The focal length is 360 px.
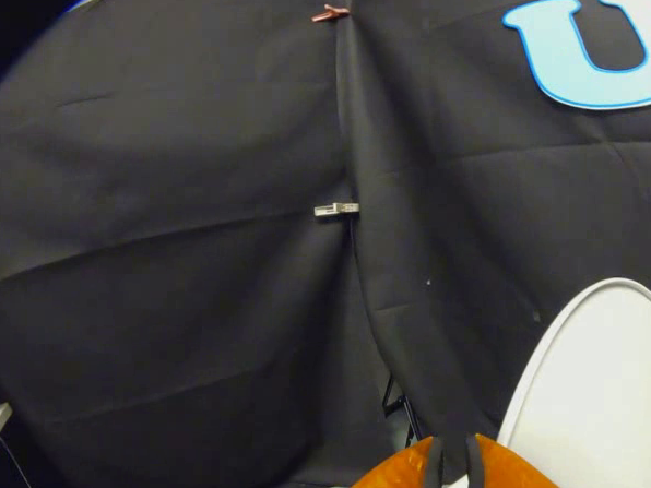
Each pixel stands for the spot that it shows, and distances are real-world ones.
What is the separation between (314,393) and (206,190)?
66.3cm

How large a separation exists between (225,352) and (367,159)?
2.123ft

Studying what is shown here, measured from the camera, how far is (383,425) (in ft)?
3.236

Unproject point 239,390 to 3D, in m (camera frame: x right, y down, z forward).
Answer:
(-0.242, 0.394, 0.818)

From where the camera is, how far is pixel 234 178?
81.9cm

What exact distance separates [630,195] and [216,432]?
3.520 ft

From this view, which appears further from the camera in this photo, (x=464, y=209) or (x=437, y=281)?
(x=437, y=281)

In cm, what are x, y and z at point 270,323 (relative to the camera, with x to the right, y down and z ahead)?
(-14.5, 21.6, 86.7)

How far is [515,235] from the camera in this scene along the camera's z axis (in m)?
0.628

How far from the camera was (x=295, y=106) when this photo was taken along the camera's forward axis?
0.902m

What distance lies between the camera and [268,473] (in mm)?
833

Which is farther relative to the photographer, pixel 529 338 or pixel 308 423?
pixel 308 423

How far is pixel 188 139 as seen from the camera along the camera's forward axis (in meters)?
0.762

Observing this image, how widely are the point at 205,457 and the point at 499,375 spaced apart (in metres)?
0.810

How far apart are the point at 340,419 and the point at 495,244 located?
2.488 feet

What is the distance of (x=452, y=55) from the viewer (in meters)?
0.696

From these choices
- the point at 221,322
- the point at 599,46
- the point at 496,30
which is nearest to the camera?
the point at 599,46

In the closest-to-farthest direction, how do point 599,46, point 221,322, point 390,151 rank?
point 599,46 < point 221,322 < point 390,151

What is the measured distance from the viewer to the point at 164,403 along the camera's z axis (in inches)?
28.20

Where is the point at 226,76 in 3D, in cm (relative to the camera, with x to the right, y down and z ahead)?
(-29.8, -48.6, 80.6)

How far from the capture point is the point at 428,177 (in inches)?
31.93

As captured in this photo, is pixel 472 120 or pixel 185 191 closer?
pixel 472 120

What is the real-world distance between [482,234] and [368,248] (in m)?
0.322
